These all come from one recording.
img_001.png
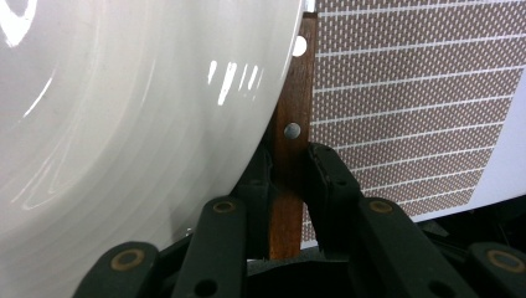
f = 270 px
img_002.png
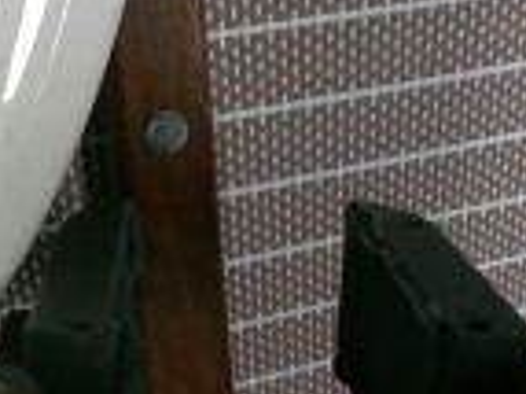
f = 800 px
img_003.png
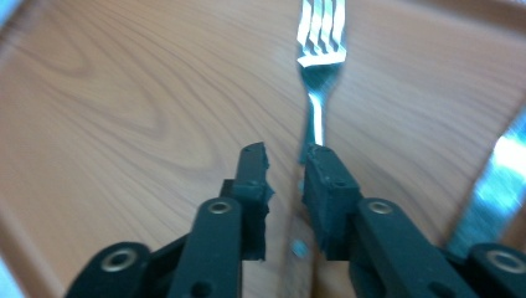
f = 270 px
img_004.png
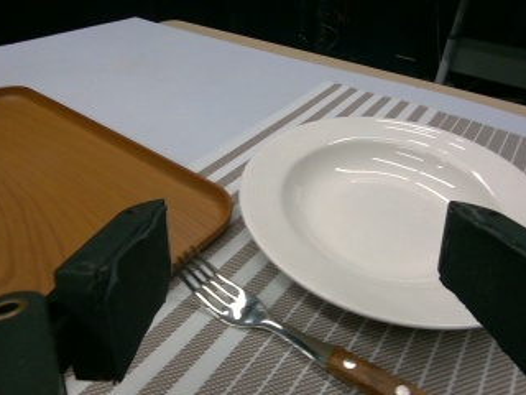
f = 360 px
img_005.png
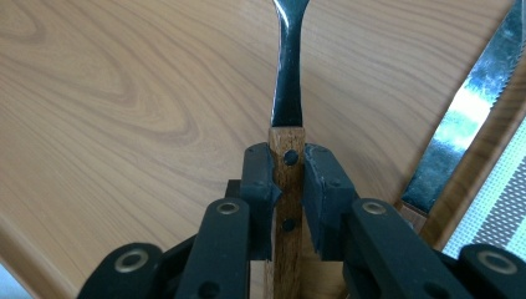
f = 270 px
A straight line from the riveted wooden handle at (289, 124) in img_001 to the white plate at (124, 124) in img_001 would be 0.045 metres long.
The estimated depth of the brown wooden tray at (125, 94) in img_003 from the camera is 0.185 metres.
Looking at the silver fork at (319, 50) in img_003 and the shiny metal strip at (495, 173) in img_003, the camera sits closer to the shiny metal strip.
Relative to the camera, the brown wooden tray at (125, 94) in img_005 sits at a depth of 0.165 metres.
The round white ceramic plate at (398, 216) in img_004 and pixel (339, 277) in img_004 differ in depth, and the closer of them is pixel (339, 277) in img_004.
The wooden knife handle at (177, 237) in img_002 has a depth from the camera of 0.096 metres.
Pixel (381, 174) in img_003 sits 0.127 metres from the camera.
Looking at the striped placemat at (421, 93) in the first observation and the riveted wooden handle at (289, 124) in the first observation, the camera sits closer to the riveted wooden handle.
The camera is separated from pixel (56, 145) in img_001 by 0.069 metres.
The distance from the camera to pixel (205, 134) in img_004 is 0.375 metres.
